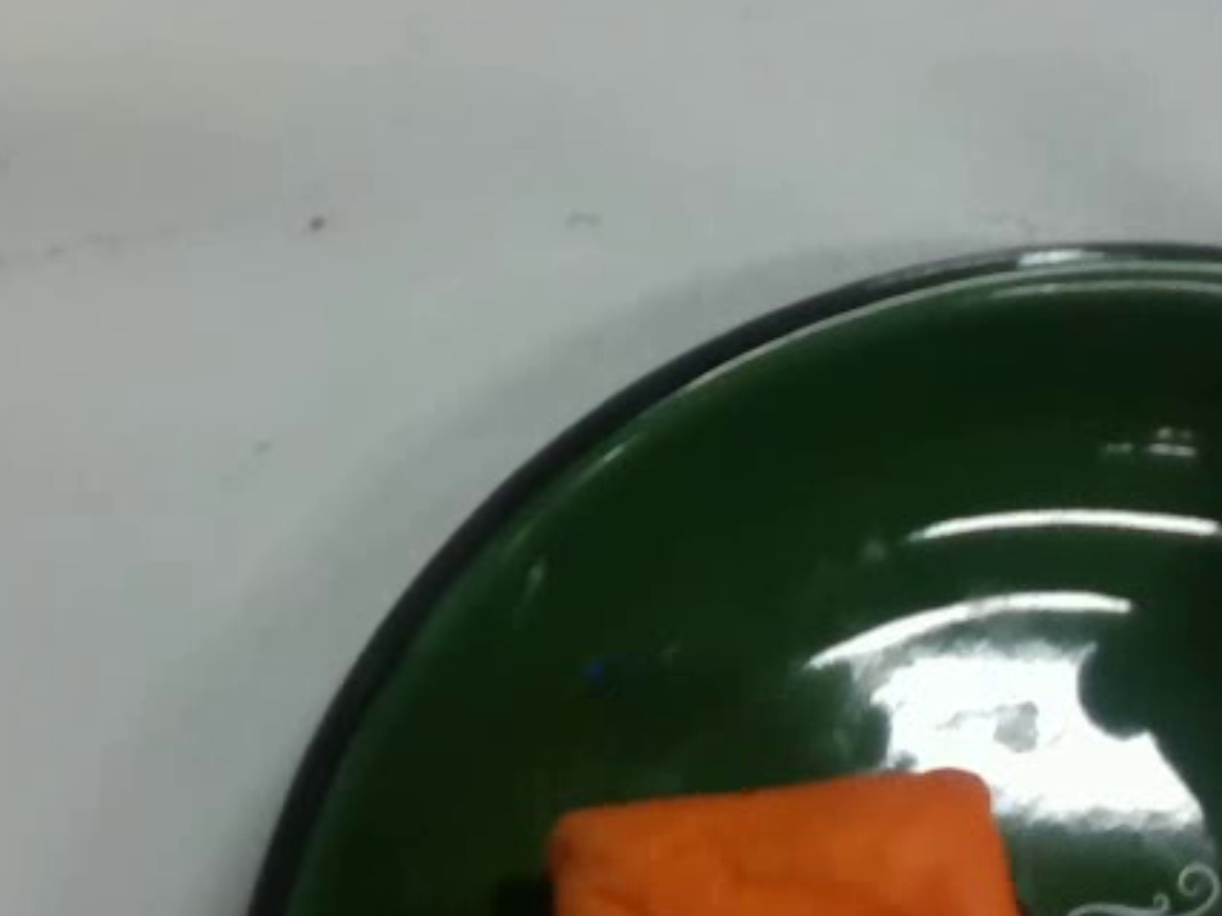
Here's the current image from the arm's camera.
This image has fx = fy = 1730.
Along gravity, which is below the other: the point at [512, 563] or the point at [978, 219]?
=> the point at [978, 219]
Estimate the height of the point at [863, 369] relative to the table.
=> approximately 3 centimetres
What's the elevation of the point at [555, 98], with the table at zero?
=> approximately 0 centimetres
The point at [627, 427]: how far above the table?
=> approximately 3 centimetres
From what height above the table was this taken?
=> approximately 23 centimetres
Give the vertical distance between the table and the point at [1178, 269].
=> approximately 4 centimetres
